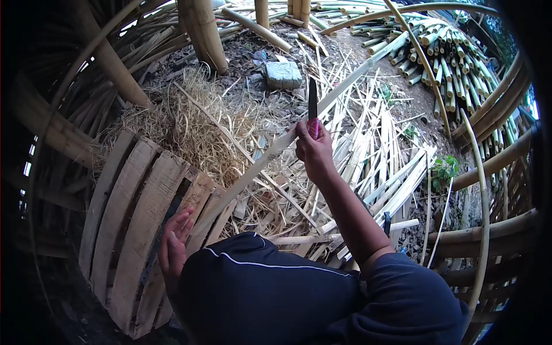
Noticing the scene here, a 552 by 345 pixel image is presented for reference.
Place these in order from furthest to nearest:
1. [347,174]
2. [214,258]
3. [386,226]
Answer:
[347,174]
[386,226]
[214,258]

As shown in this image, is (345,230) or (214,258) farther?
(345,230)

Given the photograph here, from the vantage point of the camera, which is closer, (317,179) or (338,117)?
(317,179)

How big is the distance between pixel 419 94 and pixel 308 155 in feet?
5.344

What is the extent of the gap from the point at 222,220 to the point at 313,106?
0.475 m

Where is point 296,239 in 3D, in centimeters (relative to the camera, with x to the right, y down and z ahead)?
(8.6, 26.8, 59.9)

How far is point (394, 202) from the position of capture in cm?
62.6

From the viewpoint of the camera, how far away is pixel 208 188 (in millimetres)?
402

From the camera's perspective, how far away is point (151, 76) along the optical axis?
3.407ft

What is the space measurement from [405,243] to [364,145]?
21.81 inches

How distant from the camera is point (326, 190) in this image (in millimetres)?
353

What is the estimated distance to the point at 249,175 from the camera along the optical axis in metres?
0.356

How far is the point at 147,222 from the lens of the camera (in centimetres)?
30.0

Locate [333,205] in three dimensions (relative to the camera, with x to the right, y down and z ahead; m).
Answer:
(0.130, 0.085, 0.354)

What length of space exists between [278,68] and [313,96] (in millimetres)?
745

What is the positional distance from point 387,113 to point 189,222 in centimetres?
116.5

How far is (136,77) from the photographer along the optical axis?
100.5cm

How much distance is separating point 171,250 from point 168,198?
12.7cm

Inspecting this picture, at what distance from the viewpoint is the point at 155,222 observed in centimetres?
29.9

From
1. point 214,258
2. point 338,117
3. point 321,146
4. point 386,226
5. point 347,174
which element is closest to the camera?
point 214,258

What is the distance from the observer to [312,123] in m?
0.360

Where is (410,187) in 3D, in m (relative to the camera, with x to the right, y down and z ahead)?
(0.684, 0.108, 0.674)
